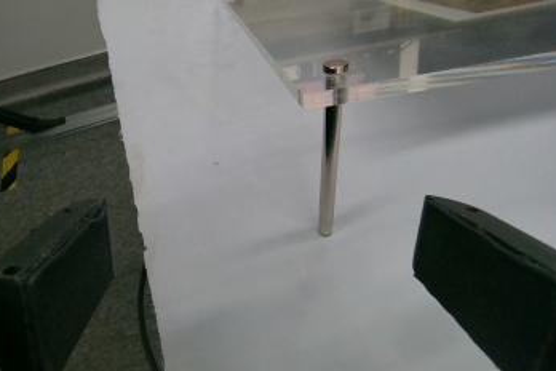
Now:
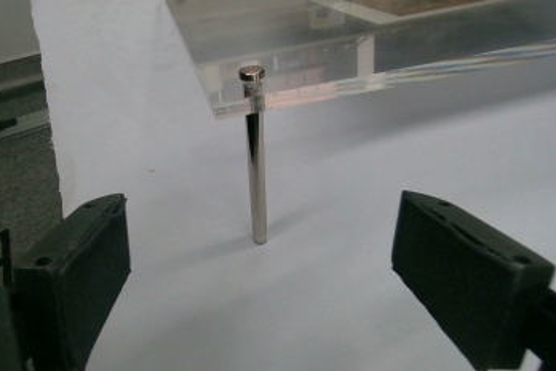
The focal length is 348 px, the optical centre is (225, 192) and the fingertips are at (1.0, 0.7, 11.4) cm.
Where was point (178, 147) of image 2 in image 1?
[241, 142]
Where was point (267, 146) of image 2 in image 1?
[342, 139]
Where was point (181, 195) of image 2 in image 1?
[245, 187]
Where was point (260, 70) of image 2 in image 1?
[344, 64]
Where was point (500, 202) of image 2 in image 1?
out of view
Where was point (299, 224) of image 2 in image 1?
[365, 219]
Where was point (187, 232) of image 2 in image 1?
[252, 222]
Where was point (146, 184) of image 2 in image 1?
[211, 176]
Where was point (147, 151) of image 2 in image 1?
[211, 144]
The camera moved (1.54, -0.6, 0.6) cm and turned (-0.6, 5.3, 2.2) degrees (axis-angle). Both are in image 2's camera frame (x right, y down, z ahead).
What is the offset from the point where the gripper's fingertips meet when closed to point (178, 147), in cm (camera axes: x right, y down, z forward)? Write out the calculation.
Same point in image 1: (241, 142)
Lens distortion: small
Corrected for the turn = (241, 142) rotated by (0.6, -5.3, -2.2) degrees = (207, 138)
Parallax in x = 207 - 178 = 29 px
Pixels from centre = 207 - 225 = -18 px
Depth = (focal length * move right - pixels from centre * move ahead) / parallax = (348 * 1.54 - (-18) * 0.6) / 29 = (535.92 - (-10.8)) / 29 = 546.72 / 29 = 18.9 cm
Right of the camera = (x - centre x) * depth / focal length = (178 - 225) * 18.9 / 348 = -2.6 cm
Down from the camera = (y - centre y) * depth / focal length = (147 - 192) * 18.9 / 348 = -2.4 cm
From the fingertips = (right, down, depth) - fingertips = (-2.6, -2.4, 18.9) - (1.0, 0.7, 11.4) = (-3.6, -3.1, 7.5) cm
Between the fingers? no
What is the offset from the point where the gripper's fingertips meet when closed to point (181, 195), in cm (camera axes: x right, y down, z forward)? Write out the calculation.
Same point in image 1: (245, 187)
Lens distortion: small
Corrected for the turn = (245, 187) rotated by (0.6, -5.3, -2.2) degrees = (213, 183)
Parallax in x = 213 - 181 = 32 px
Pixels from centre = 213 - 225 = -12 px
Depth = (focal length * move right - pixels from centre * move ahead) / parallax = (348 * 1.54 - (-12) * 0.6) / 32 = (535.92 - (-7.2)) / 32 = 543.12 / 32 = 17.0 cm
Right of the camera = (x - centre x) * depth / focal length = (181 - 225) * 17.0 / 348 = -2.1 cm
Down from the camera = (y - centre y) * depth / focal length = (195 - 192) * 17.0 / 348 = 0.1 cm
From the fingertips = (right, down, depth) - fingertips = (-2.1, 0.1, 17.0) - (1.0, 0.7, 11.4) = (-3.1, -0.6, 5.6) cm
Between the fingers? no
